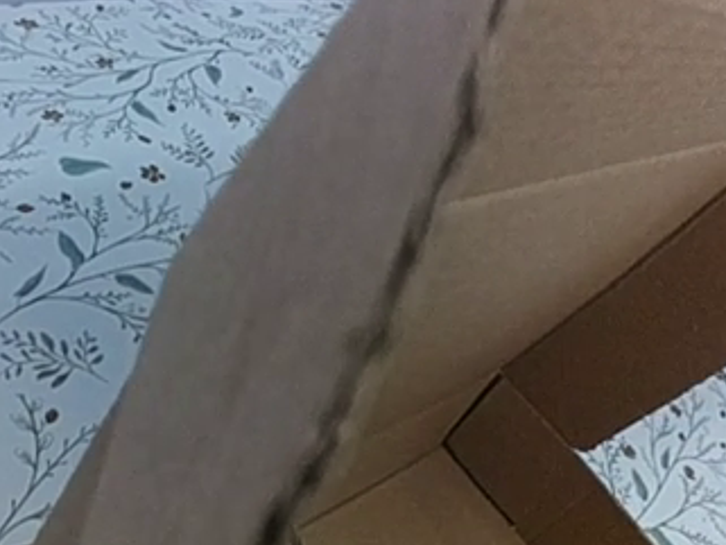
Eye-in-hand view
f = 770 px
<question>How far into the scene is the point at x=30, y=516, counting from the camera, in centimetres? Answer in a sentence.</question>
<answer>In camera coordinates, the point at x=30, y=516 has a depth of 28 cm.</answer>
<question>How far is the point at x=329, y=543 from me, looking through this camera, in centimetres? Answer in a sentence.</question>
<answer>From the look of it, the point at x=329, y=543 is 33 cm from the camera.</answer>
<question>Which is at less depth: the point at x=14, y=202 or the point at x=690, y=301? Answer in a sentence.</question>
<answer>Between the point at x=14, y=202 and the point at x=690, y=301, the one that comes first in depth is the point at x=690, y=301.</answer>
